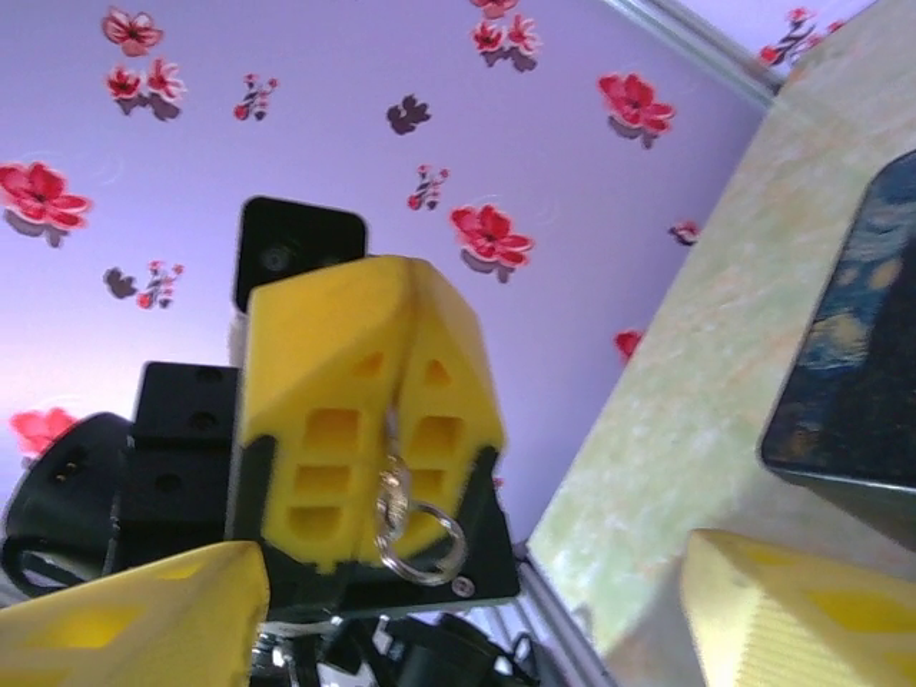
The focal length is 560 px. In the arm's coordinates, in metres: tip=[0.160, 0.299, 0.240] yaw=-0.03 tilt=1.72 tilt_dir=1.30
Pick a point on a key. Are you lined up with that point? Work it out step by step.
Key: pixel (390, 480)
Where the gripper would land if lowered vertically: (472, 562)
Offset right in the image ≈ 0.000 m
Offset up in the image ≈ 0.012 m
Image right, in the arm's axes = (cos(yaw), sin(yaw)) = (cos(-0.03), sin(-0.03)) = (1.000, -0.030)
Image up, in the arm's axes = (-sin(yaw), cos(yaw)) = (0.030, 1.000)
Move = offset right * image right + offset up * image up = 0.000 * (1.000, -0.030) + 0.012 * (0.030, 1.000) = (0.000, 0.012) m
Target = tip + move = (0.160, 0.299) + (0.000, 0.012) = (0.160, 0.311) m
Length of the move = sqrt(0.000^2 + 0.012^2) = 0.012 m
Lined up (within 0.02 m)? 0.012 < 0.02, so yes
